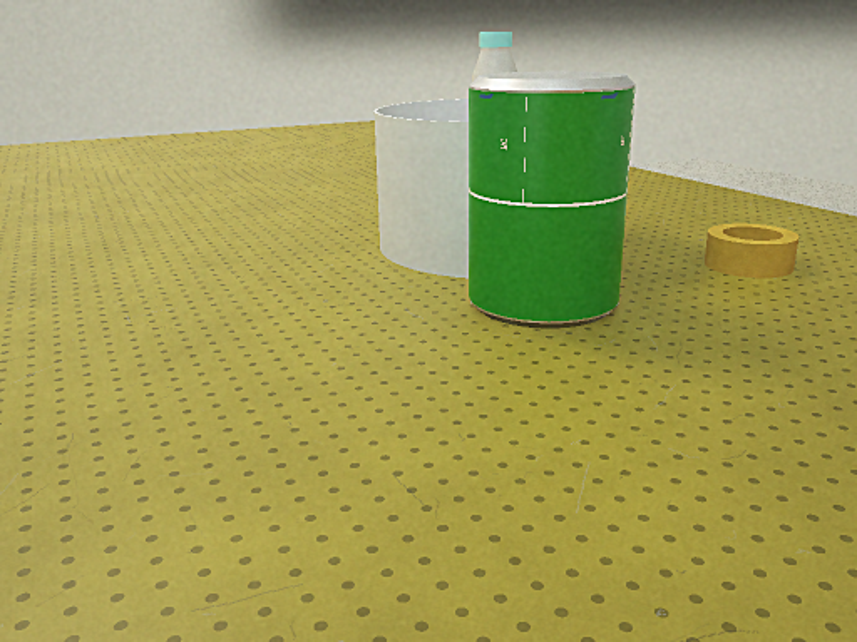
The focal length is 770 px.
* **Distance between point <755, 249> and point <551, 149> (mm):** 160 mm
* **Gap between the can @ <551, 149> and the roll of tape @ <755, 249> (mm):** 80 mm
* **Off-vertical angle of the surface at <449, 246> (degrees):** 0 degrees
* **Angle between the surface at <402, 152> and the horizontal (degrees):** 90 degrees
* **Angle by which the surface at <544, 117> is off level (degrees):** 90 degrees
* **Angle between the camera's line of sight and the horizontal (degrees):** 21 degrees
